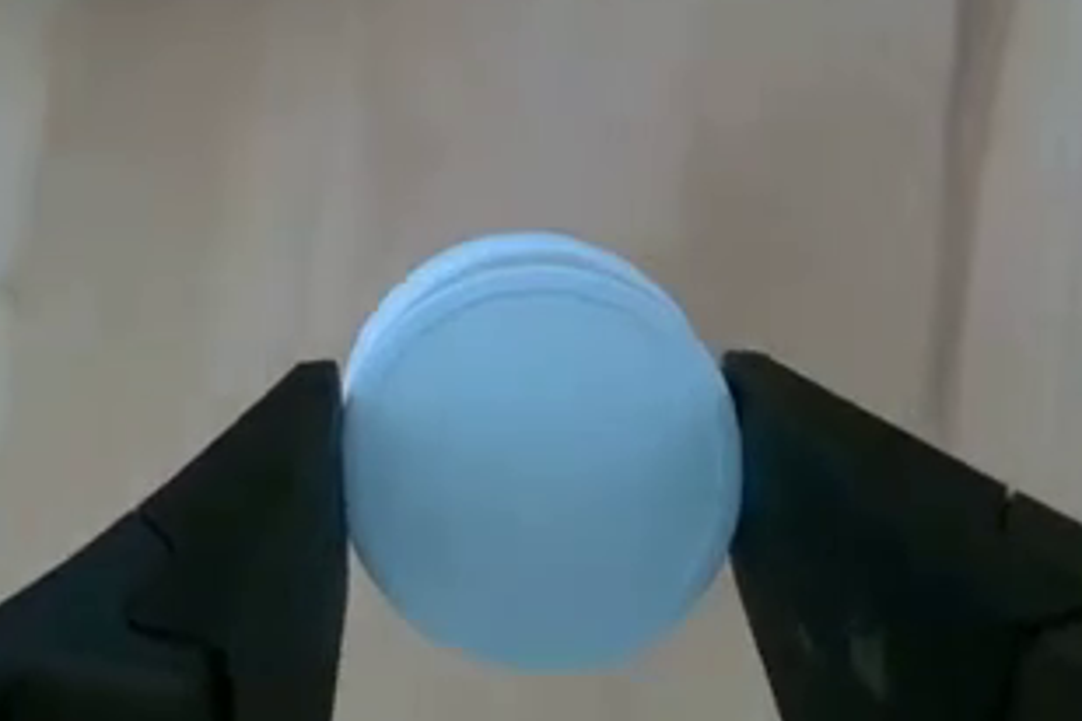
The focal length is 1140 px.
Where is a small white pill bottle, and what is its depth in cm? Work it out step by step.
Location: (537, 456)
Edges: (541, 232), (541, 670)
Span in the image = 670 − 232 = 438 px
Real span ≈ 3.8 cm
Depth = focal length × real span / span in the image = 1140 × 3.8 / 438 = 9.9 cm
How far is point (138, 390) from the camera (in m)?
0.242
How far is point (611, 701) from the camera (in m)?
0.216
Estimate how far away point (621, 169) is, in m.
0.226
